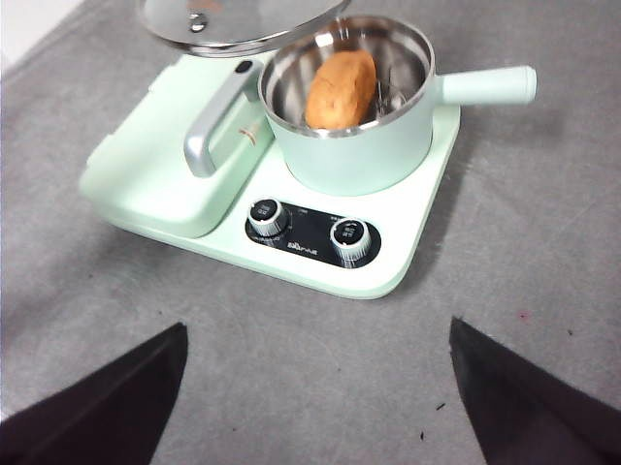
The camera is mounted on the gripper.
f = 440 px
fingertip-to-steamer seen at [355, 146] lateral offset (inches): right: 1.2
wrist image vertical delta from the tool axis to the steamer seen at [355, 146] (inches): up: 0.3
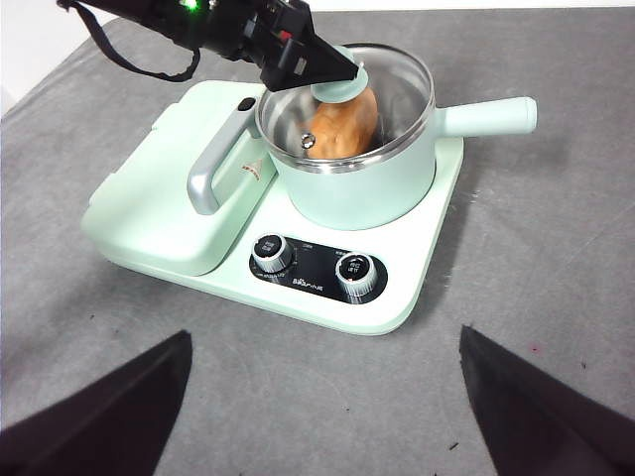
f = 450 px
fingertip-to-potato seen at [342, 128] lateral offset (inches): right: 0.6
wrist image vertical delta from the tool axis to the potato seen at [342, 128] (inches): up: 0.8
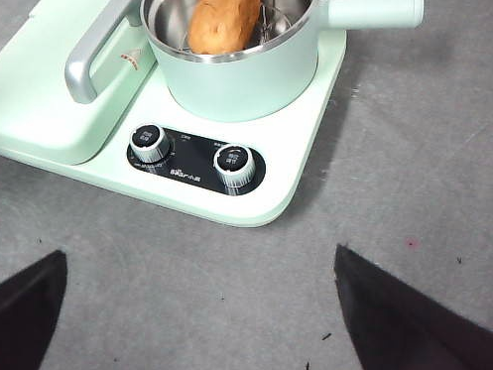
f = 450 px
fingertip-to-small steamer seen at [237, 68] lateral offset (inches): right: 1.2
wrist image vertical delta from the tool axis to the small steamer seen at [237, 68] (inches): up: 0.3
